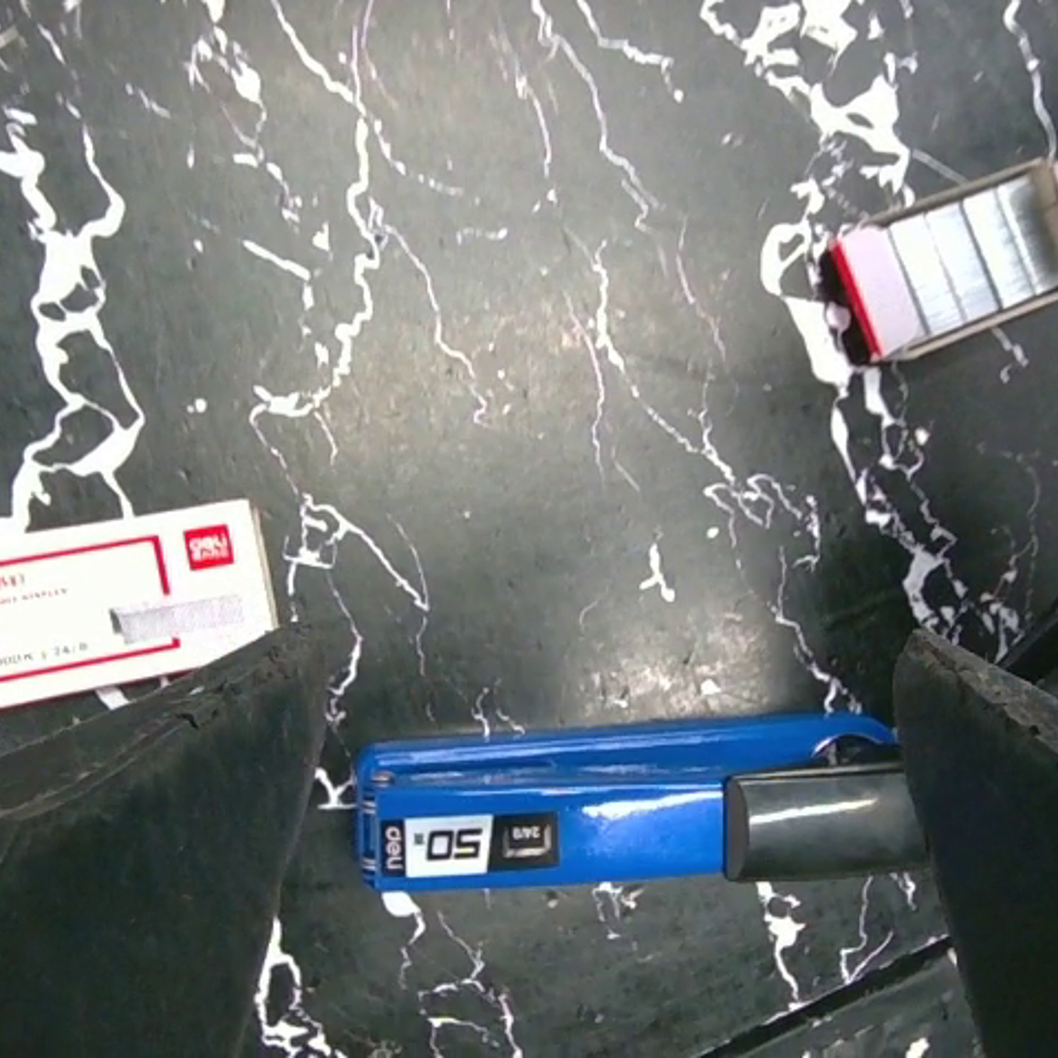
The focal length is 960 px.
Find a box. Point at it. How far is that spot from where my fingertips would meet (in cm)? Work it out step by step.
Where the fingertips would meet: at (606, 652), depth ~ 14.9 cm
Box: at (104, 605), depth ~ 21.3 cm
Ahead = object depth - fingertip depth = 21.3 - 14.9 = 6.4 cm
Right of the fingertips ~ -11.4 cm
Down from the fingertips ~ -0.3 cm
Straight-line distance = sqrt(ahead**2 + right**2 + down**2) = sqrt(6.4**2 + (-11.4)**2 + (-0.3)**2) = 13.1 cm
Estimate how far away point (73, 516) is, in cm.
22.6
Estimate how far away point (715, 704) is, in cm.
26.6
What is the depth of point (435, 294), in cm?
24.8
